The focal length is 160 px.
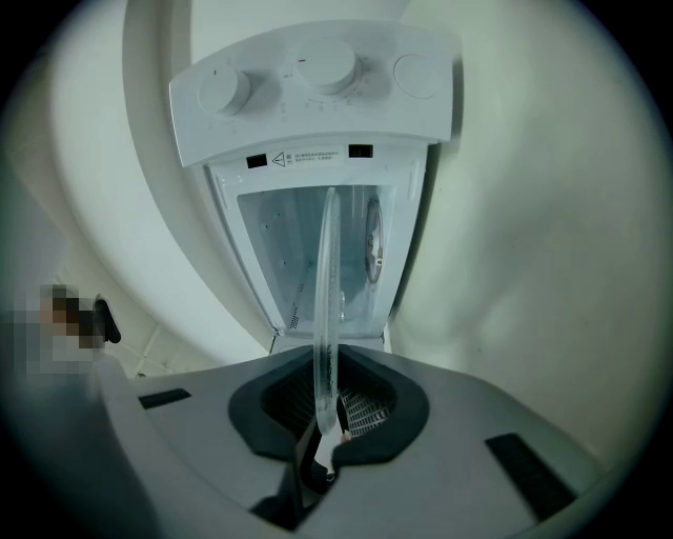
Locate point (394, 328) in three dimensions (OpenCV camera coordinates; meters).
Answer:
(0.118, 0.124, 0.301)

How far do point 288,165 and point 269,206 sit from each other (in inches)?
6.58

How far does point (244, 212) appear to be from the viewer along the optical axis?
0.586ft

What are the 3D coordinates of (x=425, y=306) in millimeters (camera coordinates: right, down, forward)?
(114, 51, 187)

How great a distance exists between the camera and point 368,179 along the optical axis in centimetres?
14.7

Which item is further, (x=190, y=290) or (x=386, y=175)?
(x=190, y=290)

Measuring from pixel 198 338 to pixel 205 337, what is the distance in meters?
0.231

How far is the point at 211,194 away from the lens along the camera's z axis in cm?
15.3

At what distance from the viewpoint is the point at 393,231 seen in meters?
0.181

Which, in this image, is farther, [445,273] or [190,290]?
[190,290]

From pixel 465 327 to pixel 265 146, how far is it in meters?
0.245

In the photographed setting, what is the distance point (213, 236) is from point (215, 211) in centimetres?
61.6

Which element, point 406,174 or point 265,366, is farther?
point 406,174

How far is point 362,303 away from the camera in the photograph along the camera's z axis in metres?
0.404

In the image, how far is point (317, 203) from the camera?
0.426 meters

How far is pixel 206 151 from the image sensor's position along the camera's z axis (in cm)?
10.0

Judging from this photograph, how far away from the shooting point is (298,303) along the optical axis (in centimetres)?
40.2
